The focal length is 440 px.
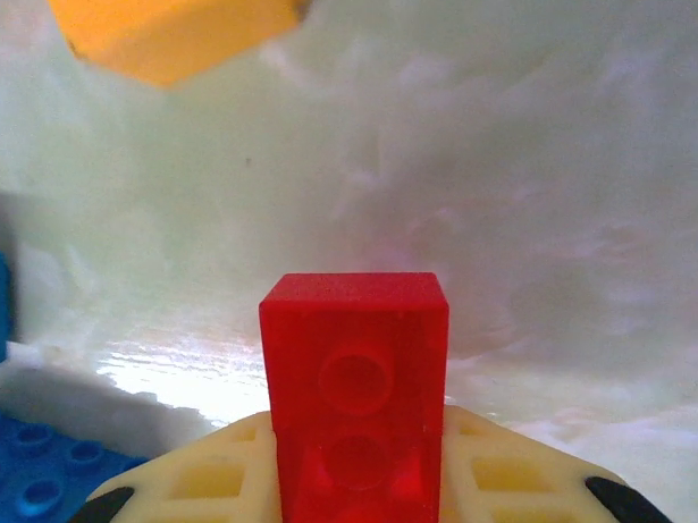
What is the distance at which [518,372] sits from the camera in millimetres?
116

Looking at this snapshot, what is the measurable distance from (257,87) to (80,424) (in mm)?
111

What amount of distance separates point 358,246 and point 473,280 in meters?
0.030

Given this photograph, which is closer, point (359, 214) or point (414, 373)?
point (414, 373)

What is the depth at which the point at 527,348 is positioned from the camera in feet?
0.374

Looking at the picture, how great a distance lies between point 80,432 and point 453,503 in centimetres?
12.1

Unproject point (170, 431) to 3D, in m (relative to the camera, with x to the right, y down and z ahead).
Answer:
(-0.052, 0.050, 0.129)

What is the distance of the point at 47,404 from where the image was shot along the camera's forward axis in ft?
0.430

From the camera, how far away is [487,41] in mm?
100

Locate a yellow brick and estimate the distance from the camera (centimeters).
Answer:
(170, 26), 7.9 centimeters

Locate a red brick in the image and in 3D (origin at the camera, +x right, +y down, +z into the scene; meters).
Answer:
[356, 385], at (0.001, 0.021, 0.075)

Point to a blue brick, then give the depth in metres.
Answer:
[28, 470], 0.116 metres

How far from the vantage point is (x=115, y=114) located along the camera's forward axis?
0.365ft

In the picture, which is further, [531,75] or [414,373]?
[531,75]

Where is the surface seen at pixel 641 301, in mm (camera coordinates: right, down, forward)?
(73, 10, 109)

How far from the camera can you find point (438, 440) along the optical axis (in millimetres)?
75

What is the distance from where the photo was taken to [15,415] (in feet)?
0.435

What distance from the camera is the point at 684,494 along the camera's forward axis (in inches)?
4.66
